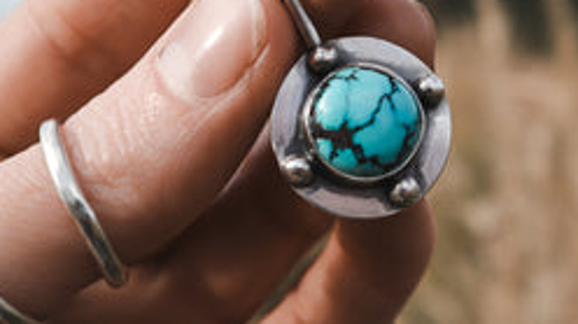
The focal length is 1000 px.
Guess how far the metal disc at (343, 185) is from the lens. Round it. approx. 12 cm
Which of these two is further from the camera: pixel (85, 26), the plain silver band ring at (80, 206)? pixel (85, 26)
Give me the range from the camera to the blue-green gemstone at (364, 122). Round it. approx. 12 cm
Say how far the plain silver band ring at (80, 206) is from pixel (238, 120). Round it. approx. 2 cm
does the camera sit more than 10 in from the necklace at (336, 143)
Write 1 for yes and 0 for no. 0
